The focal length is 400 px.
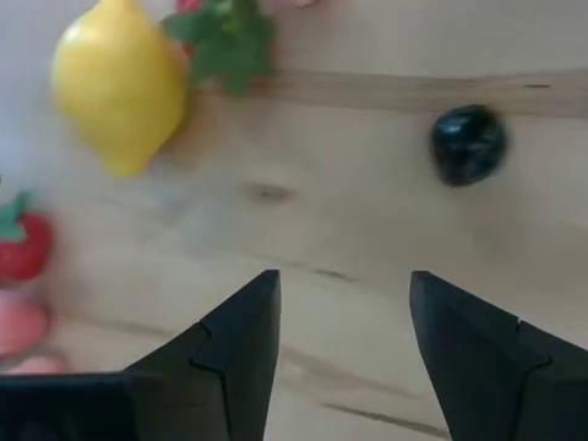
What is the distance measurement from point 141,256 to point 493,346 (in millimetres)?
168

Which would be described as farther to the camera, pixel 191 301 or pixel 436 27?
pixel 191 301

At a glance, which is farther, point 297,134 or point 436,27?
point 297,134

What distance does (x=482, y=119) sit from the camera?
117mm

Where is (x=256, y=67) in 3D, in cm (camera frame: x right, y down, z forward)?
(-1.4, -5.8, 15.3)

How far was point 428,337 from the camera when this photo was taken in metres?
0.092

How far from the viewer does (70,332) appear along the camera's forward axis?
0.217 meters

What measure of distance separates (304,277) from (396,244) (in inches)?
1.61

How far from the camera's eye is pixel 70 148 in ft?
0.659

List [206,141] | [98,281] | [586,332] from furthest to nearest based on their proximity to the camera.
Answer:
[98,281] → [206,141] → [586,332]

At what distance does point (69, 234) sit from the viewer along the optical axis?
20.8 cm

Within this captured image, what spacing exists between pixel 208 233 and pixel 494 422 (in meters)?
0.139

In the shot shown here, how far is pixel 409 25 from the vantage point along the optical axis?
5.56 inches

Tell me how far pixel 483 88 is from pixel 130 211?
6.32 inches

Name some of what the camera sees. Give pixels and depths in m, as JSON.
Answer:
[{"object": "small dark berry", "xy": [467, 143], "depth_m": 0.118}, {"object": "yellow lemon", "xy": [121, 81], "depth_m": 0.149}]

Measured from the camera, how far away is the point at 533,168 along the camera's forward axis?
0.133 m

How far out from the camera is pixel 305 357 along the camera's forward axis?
172 mm

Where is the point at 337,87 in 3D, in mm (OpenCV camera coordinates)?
(17, -51, 153)
